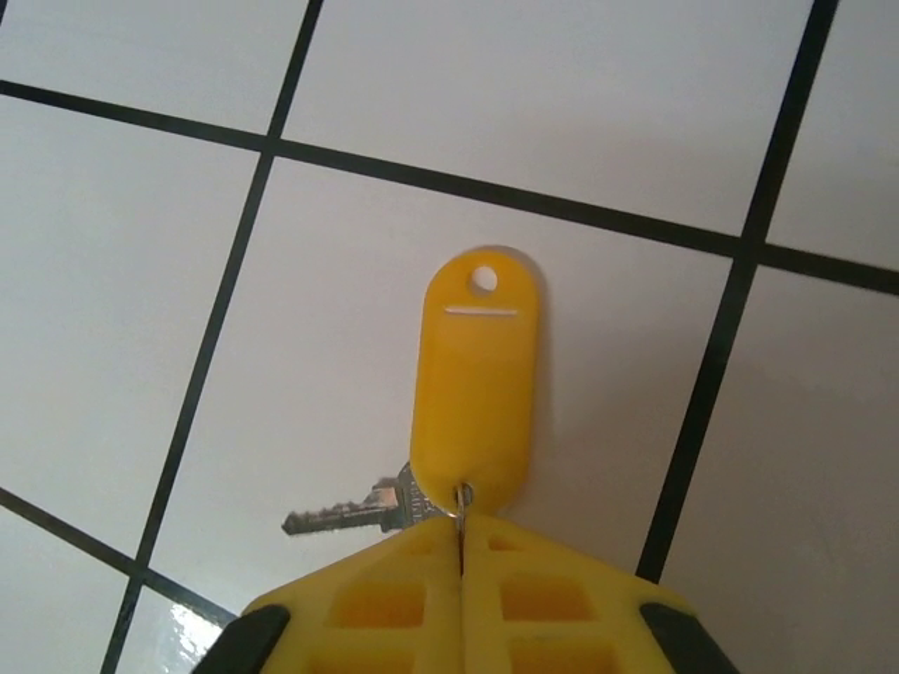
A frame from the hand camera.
Query: How broad is the thin orange-yellow key?
Result: 22 mm
Query: Let me know the depth of the thin orange-yellow key.
Result: 104 mm
Query: What size is the thin orange-yellow key along its longest edge?
Result: 44 mm
